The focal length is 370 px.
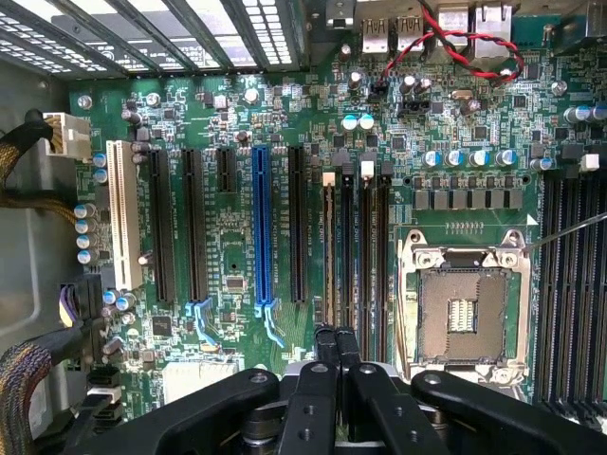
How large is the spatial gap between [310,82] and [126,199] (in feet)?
0.406

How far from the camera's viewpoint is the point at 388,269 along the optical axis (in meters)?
0.218

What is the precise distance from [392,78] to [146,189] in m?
0.156

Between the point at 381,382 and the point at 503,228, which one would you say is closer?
the point at 381,382

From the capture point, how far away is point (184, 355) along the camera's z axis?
0.234 metres

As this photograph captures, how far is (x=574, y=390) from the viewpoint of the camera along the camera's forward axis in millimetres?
216

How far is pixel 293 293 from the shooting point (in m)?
0.218

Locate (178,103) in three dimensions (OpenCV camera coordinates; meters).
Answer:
(-0.072, -0.075, 0.217)

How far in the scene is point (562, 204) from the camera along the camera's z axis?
0.682ft

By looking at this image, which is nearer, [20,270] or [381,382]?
[381,382]

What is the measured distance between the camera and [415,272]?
217 mm

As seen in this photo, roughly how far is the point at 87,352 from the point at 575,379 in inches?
11.26

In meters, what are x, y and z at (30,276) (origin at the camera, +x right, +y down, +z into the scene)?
(-0.147, 0.024, 0.200)

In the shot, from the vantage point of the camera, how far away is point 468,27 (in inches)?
6.99

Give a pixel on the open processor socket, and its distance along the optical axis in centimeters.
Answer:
[462, 318], 21.9 centimeters

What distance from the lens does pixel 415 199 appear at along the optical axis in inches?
8.20

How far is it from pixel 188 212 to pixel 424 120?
0.144 meters

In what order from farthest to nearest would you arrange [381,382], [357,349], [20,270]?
1. [20,270]
2. [357,349]
3. [381,382]
